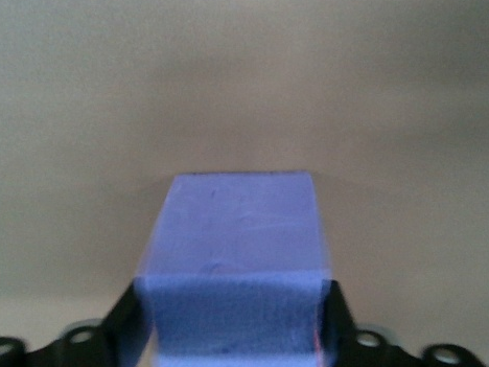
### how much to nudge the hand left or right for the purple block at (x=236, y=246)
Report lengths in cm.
right 0.2

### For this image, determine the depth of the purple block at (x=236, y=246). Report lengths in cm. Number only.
13.4

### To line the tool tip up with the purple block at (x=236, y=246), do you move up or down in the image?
up

